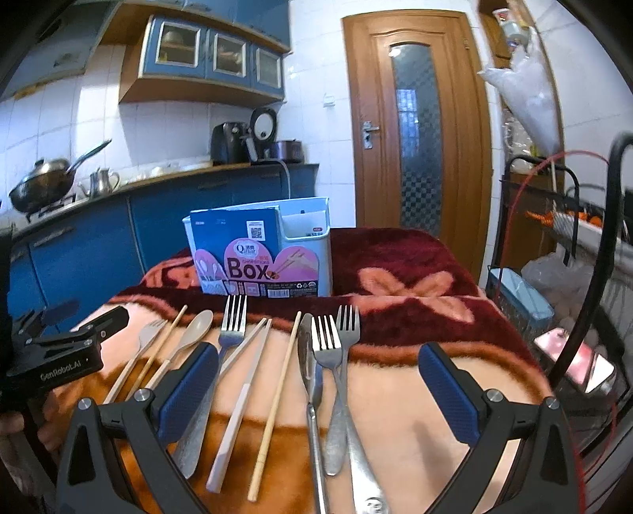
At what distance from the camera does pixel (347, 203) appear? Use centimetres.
Estimated at 157.4 cm.
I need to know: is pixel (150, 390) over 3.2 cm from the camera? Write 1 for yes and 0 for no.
1
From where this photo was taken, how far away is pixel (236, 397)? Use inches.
Close to 6.2 in.
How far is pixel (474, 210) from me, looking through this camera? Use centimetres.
118.5 cm.
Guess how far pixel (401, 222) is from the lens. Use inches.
Roughly 56.6 in.
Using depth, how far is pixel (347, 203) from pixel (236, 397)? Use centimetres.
roughly 155.0 cm
